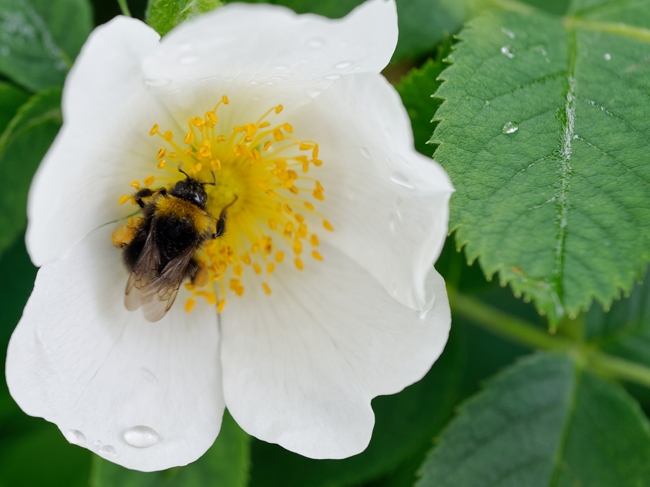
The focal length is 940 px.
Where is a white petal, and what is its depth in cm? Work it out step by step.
Position in the image: (268, 54)
Edge pixels: (146, 74), (396, 35)
Size in pixels = √((396 - 146)² + (74 - 35)²) = 253 px
Actual size ≈ 2.4 cm
Depth = focal length · actual size / size in pixels = 940 · 2.4 / 253 = 8.9 cm
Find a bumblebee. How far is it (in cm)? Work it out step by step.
Position in the image: (166, 243)
Edge pixels: (142, 312), (194, 179)
Size in pixels = √((194 - 142)² + (312 - 179)²) = 143 px
Actual size ≈ 1.6 cm
Depth = focal length · actual size / size in pixels = 940 · 1.6 / 143 = 10.5 cm
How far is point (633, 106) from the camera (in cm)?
9.7
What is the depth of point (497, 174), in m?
0.093
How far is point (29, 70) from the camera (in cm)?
11.6
